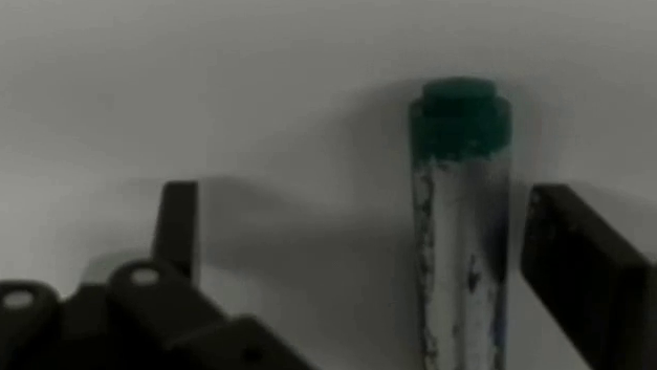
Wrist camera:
the depth at pixel column 28, row 34?
Answer: Measured from the camera, pixel column 28, row 34 is 0.153 meters away.
Could you estimate how far pixel column 500, row 139 is from the camera?
Answer: In this image, the depth of pixel column 500, row 139 is roughly 0.153 meters.
quick q: pixel column 46, row 20 under 0.3 meters from the cam?
Answer: yes
Tell me the distance from the viewpoint to pixel column 289, row 27.
Answer: Measured from the camera, pixel column 289, row 27 is 0.158 meters away.
How long would a straight line from pixel column 289, row 27 to pixel column 46, row 20 be?
Answer: As the crow flies, pixel column 289, row 27 to pixel column 46, row 20 is 0.051 meters.
Say the depth of pixel column 618, row 7.
Answer: The picture puts pixel column 618, row 7 at a depth of 0.164 meters.
Tell me the distance from the camera to pixel column 581, row 210.
Answer: The distance between the camera and pixel column 581, row 210 comes out to 0.154 meters.
Tell me the distance from the camera to pixel column 370, row 133.
Answer: In camera coordinates, pixel column 370, row 133 has a depth of 0.168 meters.
